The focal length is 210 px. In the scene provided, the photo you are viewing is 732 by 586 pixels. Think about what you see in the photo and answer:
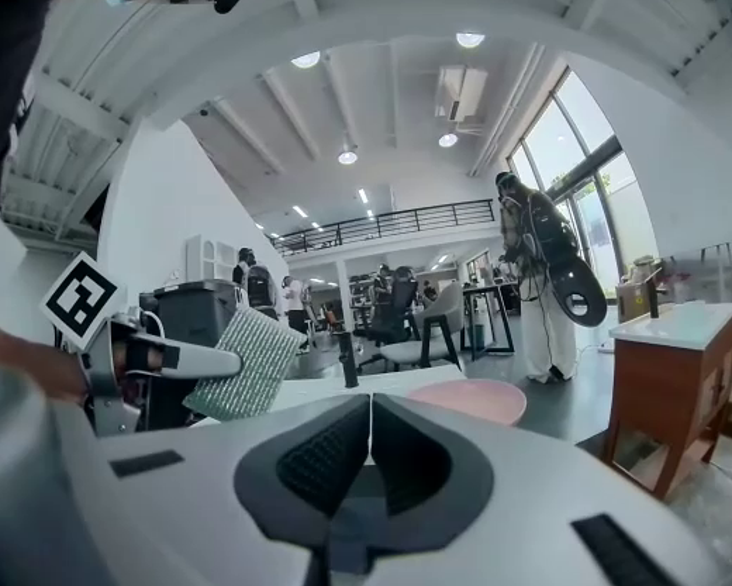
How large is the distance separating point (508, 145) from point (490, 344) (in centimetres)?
527.4

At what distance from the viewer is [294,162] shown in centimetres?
548.3

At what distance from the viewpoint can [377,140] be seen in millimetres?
5123

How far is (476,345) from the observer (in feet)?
7.571

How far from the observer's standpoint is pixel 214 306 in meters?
1.247

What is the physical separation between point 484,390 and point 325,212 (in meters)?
6.712

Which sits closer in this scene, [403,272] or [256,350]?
[256,350]

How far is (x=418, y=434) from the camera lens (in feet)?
0.231

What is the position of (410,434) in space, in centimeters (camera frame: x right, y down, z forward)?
(1.7, 5.7, 7.5)

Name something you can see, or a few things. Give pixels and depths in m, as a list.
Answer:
- plate [469, 399]: 0.397 m
- scrubber [248, 362]: 0.204 m

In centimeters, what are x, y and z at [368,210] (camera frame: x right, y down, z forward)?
(5.3, -258.0, 635.3)

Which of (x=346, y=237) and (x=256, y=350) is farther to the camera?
(x=346, y=237)

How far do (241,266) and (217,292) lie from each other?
43.60 inches

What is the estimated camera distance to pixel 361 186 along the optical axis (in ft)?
19.546

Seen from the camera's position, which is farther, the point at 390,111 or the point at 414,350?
the point at 390,111

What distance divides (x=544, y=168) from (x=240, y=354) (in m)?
5.937

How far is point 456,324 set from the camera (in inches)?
39.69

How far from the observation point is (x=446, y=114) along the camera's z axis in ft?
12.520
